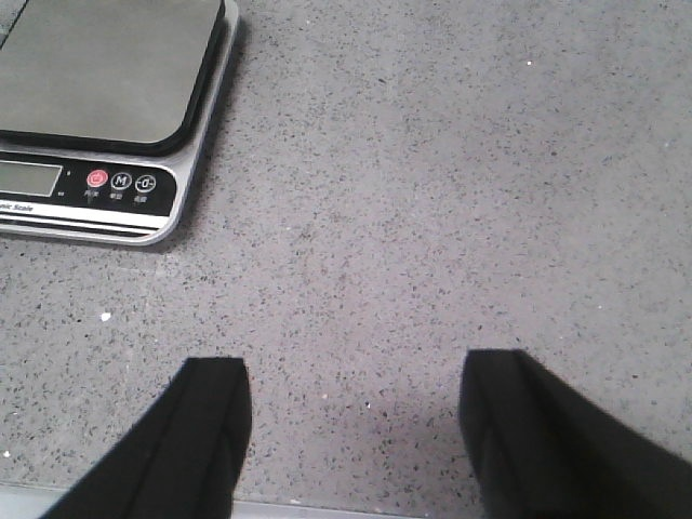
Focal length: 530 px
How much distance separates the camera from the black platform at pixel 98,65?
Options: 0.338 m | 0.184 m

0.338 m

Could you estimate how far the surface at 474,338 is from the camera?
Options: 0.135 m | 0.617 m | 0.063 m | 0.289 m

0.289 m

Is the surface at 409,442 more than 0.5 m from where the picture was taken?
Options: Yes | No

No

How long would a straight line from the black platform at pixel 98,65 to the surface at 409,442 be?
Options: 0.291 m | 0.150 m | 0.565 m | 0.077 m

0.291 m

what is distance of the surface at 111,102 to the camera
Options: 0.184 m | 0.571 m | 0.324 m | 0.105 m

0.324 m

